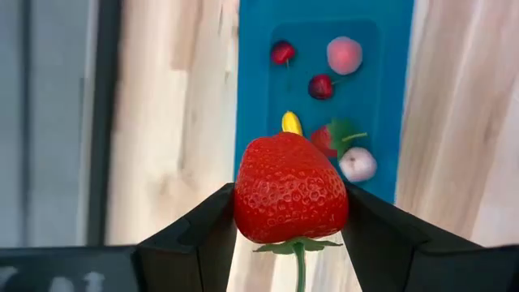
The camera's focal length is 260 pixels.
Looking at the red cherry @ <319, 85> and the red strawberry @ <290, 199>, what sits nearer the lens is the red strawberry.
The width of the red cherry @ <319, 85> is 22 millimetres.
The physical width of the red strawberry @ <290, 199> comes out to 37 millimetres.
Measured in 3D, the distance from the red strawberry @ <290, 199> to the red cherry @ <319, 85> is 182 millimetres.
